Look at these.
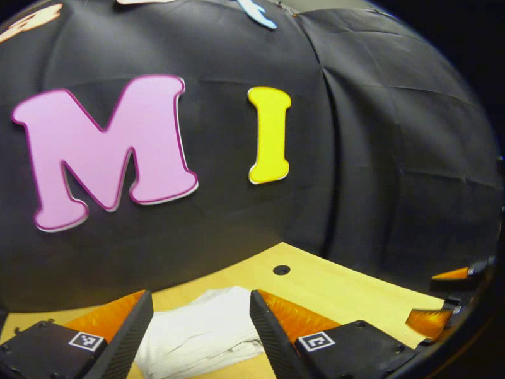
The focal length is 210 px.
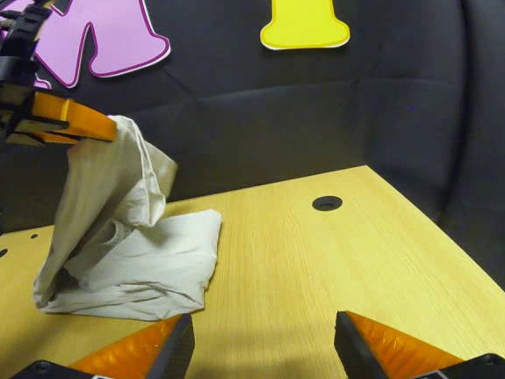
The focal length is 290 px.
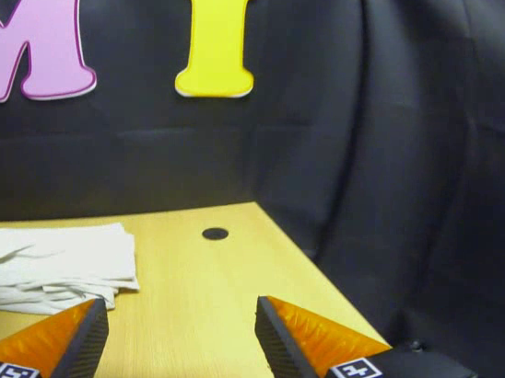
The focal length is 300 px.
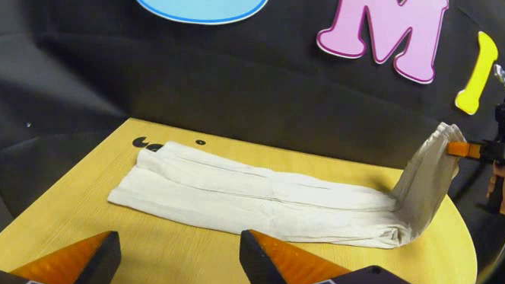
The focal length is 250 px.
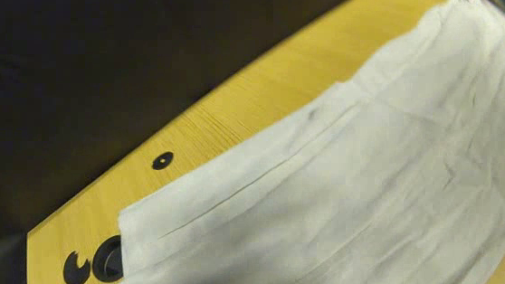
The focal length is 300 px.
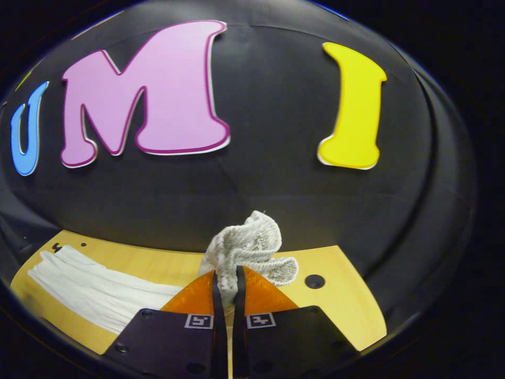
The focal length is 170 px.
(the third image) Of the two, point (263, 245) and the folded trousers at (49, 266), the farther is point (263, 245).
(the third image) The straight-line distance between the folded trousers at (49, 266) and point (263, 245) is 37.9 cm.
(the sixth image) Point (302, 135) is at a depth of 28.6 cm.
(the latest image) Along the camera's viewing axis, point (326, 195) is 37.5 cm out.
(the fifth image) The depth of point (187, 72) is 29.9 cm.
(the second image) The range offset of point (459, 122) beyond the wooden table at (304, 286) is 13.1 cm.
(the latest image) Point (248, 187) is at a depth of 34.2 cm.
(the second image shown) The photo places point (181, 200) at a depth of 59.8 cm.
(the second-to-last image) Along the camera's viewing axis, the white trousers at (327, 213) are 20.6 cm out.
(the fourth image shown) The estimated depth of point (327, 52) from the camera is 46.9 cm.
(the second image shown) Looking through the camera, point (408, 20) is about 37.1 cm away.
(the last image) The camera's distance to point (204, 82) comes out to 21.0 cm.
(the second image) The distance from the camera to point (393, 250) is 32.5 cm.
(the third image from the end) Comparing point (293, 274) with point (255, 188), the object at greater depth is point (255, 188).
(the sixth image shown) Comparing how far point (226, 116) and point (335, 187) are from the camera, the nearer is point (226, 116).
